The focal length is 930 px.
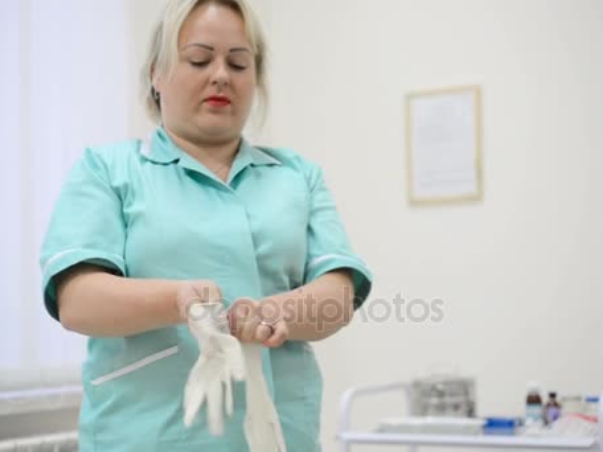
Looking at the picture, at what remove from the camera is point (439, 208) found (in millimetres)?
2844

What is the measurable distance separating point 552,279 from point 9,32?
5.24 ft

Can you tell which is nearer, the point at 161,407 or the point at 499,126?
the point at 161,407

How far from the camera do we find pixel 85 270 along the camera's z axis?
101cm

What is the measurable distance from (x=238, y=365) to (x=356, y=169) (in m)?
2.07

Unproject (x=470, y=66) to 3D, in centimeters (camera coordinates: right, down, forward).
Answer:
(51, -48, 280)

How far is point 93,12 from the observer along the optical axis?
240 centimetres

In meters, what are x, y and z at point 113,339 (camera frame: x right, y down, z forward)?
(-0.21, 0.13, 1.04)

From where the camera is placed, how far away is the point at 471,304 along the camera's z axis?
2774 mm

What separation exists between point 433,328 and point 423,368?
0.12m

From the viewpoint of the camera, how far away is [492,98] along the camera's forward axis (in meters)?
2.77

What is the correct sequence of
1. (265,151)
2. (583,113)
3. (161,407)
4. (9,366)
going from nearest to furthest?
(161,407)
(265,151)
(9,366)
(583,113)

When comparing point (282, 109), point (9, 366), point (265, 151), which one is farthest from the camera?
point (282, 109)

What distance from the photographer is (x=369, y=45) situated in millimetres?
2989

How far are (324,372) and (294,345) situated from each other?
6.35ft

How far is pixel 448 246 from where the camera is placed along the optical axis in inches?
111

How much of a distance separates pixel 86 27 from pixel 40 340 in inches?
31.6

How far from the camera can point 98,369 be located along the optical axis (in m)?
1.05

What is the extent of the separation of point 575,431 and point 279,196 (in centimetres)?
127

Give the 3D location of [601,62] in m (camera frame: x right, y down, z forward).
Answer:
(0.85, -0.46, 2.62)

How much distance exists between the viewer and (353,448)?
9.56 ft

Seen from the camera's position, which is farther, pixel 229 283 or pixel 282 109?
pixel 282 109

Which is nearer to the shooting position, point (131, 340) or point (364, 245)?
point (131, 340)
